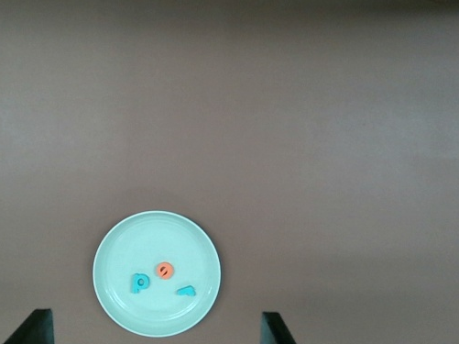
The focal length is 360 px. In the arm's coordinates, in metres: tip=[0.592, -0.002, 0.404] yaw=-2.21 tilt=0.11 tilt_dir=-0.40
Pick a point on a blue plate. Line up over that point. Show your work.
Blue plate: pixel (151, 303)
Going straight down, the gripper lands at: (181, 226)
Error right in the picture ≈ -0.049 m
Error up in the picture ≈ -0.125 m
Picture right, in the arm's axes = (cos(yaw), sin(yaw)) = (cos(-2.21), sin(-2.21)) = (-0.597, -0.803)
Picture up, in the arm's axes = (-sin(yaw), cos(yaw)) = (0.803, -0.597)
Move = error right × picture right + error up × picture up = -0.049 × (-0.597, -0.803) + (-0.125) × (0.803, -0.597) = (-0.071, 0.114) m
Goal = tip + move = (0.592, -0.002) + (-0.071, 0.114) = (0.521, 0.112) m
Length of the move = √((-0.071)² + 0.114²) = 0.134 m
Lined up before moving (within 0.02 m)? 0.134 ≥ 0.02, so no
